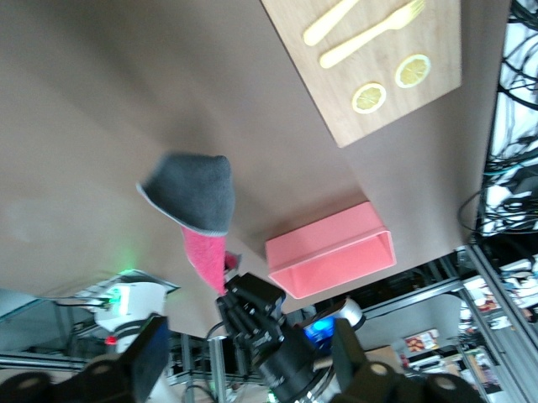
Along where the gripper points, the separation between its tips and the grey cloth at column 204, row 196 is 10 inches.
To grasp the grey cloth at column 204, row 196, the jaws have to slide left.
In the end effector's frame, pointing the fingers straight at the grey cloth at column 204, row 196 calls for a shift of 3 inches to the left and 2 inches up.
